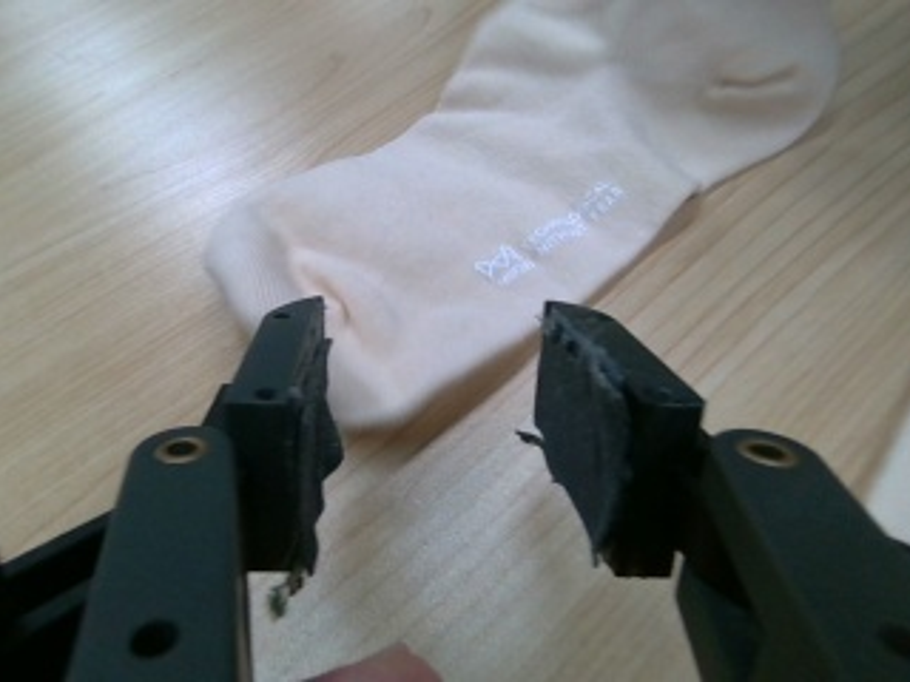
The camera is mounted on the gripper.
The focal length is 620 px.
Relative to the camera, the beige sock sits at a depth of 171 mm.
